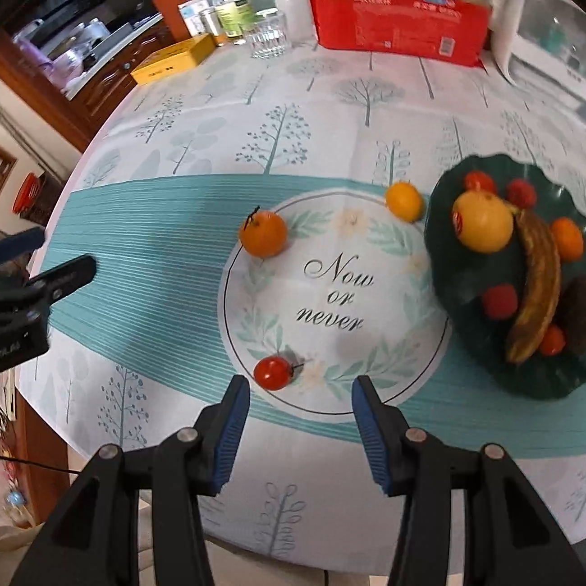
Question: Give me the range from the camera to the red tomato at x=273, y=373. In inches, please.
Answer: ~7.8 in

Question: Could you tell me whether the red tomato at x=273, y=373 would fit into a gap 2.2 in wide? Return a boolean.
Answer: True

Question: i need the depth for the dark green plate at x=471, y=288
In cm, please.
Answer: ~19.7 cm

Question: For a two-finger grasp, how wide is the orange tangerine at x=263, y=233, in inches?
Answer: ~1.6 in

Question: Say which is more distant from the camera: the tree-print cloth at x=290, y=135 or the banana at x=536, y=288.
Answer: The tree-print cloth

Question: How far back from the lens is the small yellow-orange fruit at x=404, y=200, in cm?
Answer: ~20.6 cm

